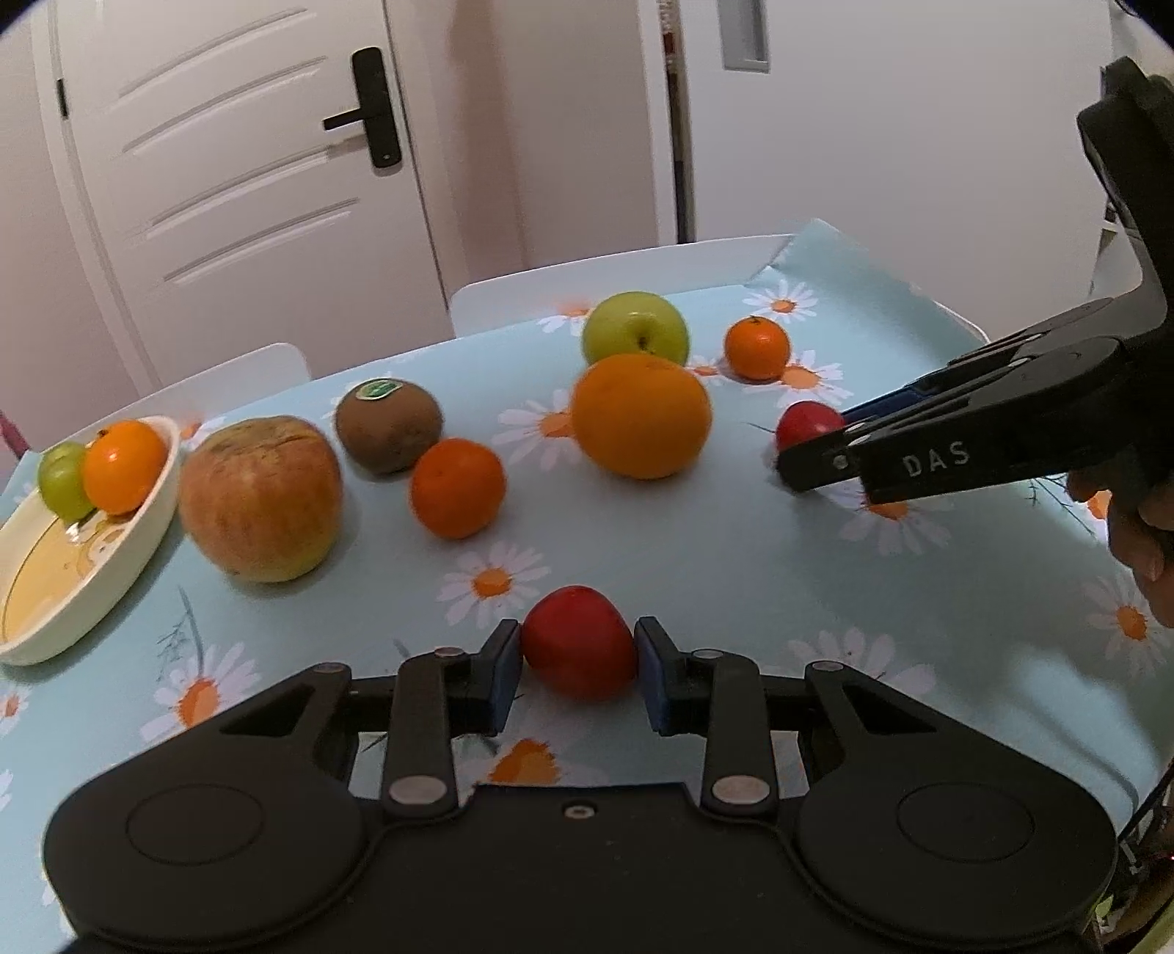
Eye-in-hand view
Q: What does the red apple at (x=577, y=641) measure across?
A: around 0.028 m
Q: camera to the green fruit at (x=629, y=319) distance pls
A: around 0.252 m
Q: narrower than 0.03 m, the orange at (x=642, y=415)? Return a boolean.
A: false
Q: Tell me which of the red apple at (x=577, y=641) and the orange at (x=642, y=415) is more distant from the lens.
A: the orange
